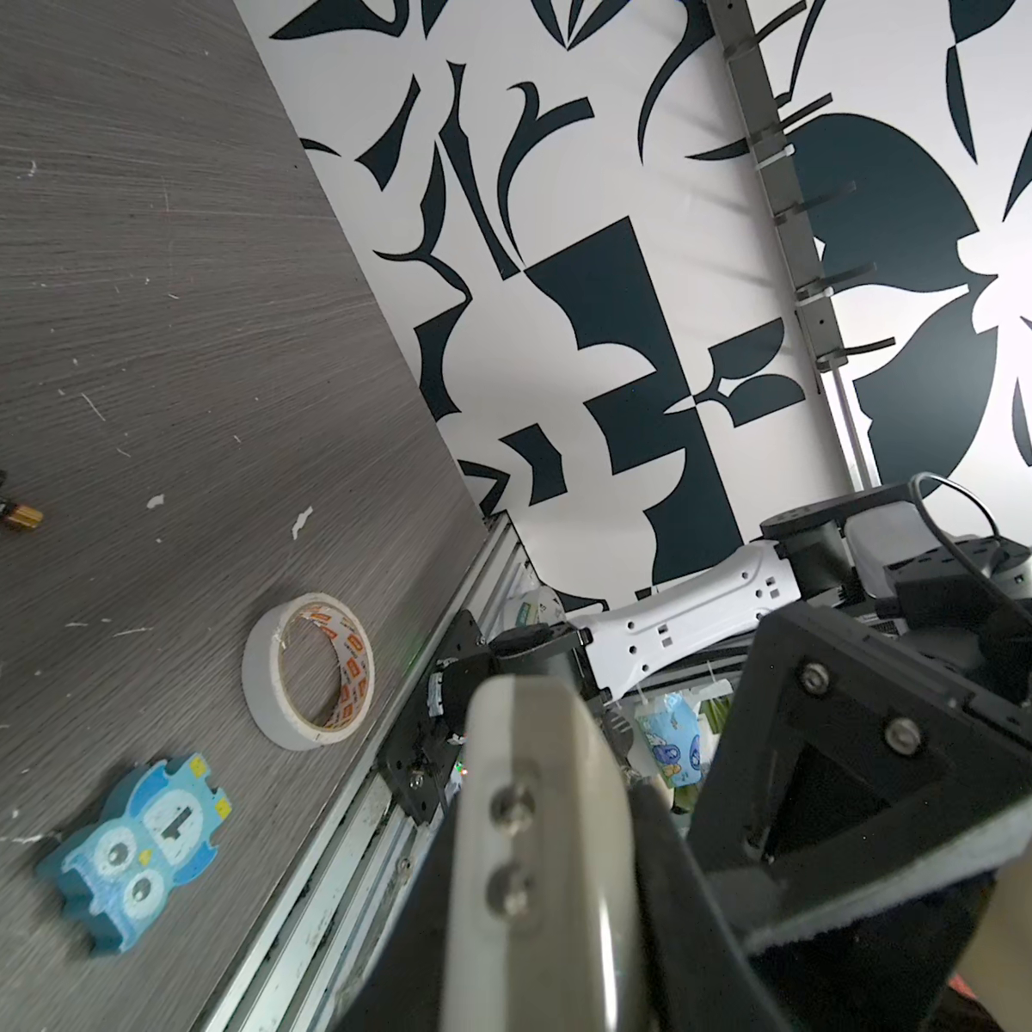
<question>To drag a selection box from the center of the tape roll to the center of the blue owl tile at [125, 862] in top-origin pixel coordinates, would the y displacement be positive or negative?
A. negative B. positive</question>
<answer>B</answer>
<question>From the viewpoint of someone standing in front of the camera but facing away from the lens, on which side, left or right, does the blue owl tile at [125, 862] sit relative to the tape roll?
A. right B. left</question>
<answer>B</answer>
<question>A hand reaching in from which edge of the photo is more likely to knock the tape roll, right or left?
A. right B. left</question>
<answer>B</answer>
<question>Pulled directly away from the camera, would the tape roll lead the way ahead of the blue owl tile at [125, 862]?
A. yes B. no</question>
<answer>A</answer>
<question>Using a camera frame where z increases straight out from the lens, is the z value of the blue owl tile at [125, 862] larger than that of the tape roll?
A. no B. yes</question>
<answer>A</answer>
